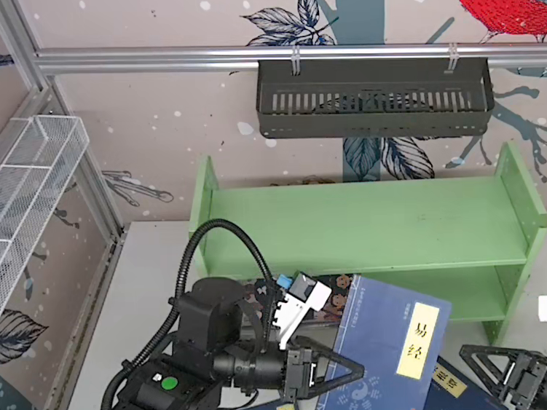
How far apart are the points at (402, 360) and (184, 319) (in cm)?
26.7
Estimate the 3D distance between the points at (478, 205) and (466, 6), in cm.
34.6
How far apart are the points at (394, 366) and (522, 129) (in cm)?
67.3
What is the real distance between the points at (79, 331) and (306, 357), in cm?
71.9
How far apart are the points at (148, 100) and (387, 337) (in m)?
0.710
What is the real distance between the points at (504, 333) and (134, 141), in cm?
83.4
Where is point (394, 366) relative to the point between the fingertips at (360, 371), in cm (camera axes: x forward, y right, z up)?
-0.2, 4.1, 0.7
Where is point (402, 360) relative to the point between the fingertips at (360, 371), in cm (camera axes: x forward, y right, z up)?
0.2, 5.1, 1.4
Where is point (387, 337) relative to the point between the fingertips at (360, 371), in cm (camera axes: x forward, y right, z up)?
-1.2, 3.1, 4.4
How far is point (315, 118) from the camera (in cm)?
106.6
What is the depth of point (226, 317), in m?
0.563
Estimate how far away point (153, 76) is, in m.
0.992
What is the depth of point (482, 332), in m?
1.031
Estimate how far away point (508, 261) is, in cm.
79.7
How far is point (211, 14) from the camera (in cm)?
90.9
